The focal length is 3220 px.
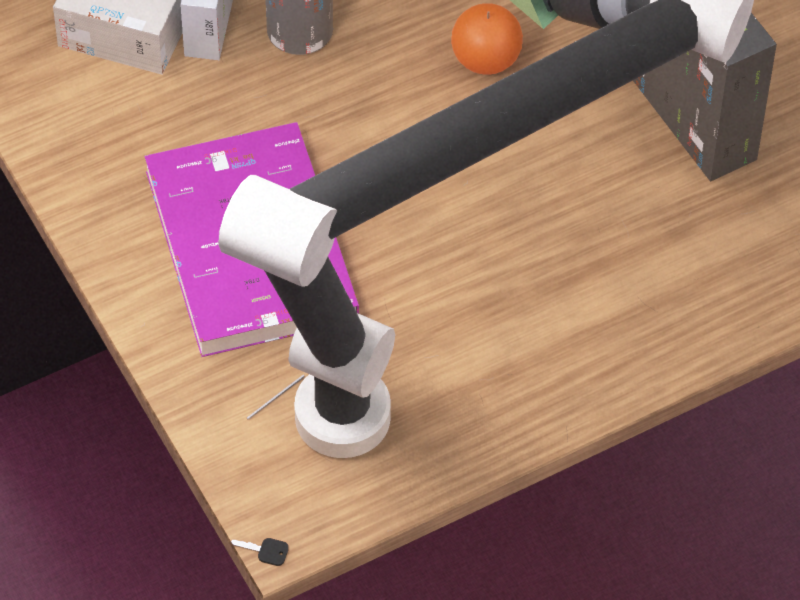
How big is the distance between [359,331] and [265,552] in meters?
0.26

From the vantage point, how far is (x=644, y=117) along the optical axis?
3521mm

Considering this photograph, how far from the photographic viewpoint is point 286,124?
136.82 inches

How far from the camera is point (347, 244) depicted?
3423 mm

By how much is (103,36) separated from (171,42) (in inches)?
3.01

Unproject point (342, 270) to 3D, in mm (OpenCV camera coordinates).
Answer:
(-60, -31, 3369)

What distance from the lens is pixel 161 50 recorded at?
11.538 feet

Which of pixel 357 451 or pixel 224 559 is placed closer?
pixel 357 451

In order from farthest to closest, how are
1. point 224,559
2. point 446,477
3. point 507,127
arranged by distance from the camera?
point 224,559
point 446,477
point 507,127

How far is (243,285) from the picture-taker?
11.013ft

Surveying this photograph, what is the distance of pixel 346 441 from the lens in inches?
127.83

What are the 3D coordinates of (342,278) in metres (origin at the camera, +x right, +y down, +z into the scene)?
(-0.060, -0.022, 3.363)

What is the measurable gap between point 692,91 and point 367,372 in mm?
519

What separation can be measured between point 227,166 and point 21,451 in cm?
99.1

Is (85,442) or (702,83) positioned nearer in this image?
(702,83)

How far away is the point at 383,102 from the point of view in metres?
3.53

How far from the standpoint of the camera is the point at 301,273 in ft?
9.23

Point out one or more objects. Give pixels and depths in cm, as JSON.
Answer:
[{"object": "key", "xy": [267, 550], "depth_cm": 320.9}]
